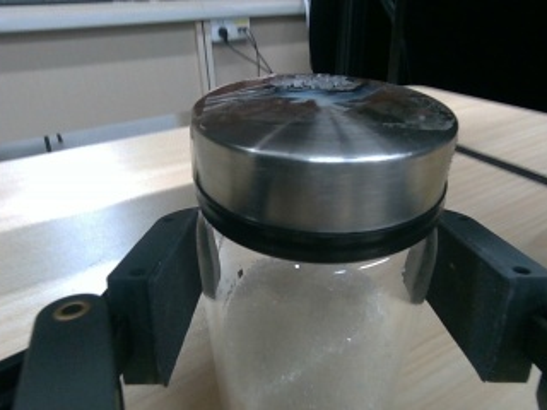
Find the distance between the point at 400,282 and the point at 288,207. In meters, please. Reply in plain English.
Roughly 0.030 m.

Pick the farther one: the point at 111,151 or the point at 236,130. Reply in plain English.
Farther: the point at 111,151

Say which is nearer to the lens: the point at 120,154 or the point at 288,207. Reply in plain English.
The point at 288,207 sits closer.

For this photo, is the point at 400,282 or the point at 412,380 closer to the camera? Reply in plain English.
The point at 400,282, it seems.

Tell me the distance from the viewpoint to the point at 484,270. In meters, please. Reply in plain English.
Around 0.075 m.

